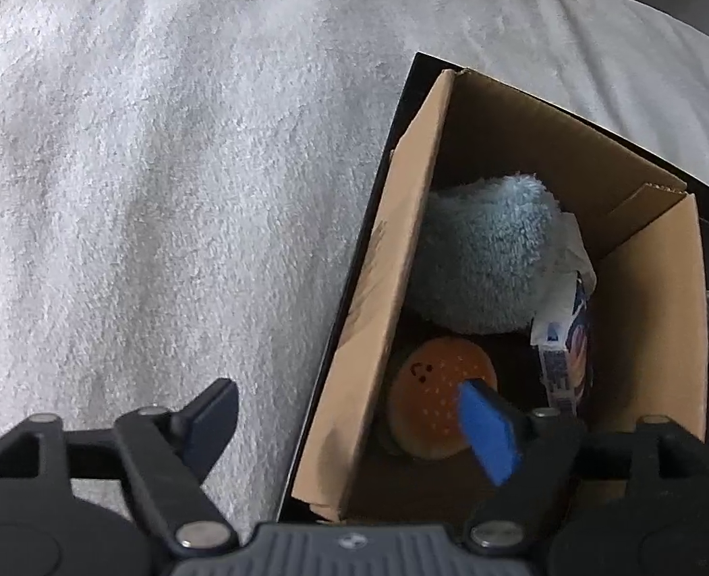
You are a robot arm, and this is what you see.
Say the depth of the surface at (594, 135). Approximately 218 millimeters
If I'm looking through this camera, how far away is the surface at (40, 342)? Approximately 216 millimeters
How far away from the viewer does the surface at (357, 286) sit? Approximately 224 millimeters
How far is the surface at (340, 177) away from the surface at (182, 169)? Approximately 93 millimeters
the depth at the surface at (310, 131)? Approximately 300 millimeters
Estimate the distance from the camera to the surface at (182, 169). Approximately 273 millimeters
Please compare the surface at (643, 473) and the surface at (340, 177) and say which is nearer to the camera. The surface at (643, 473)
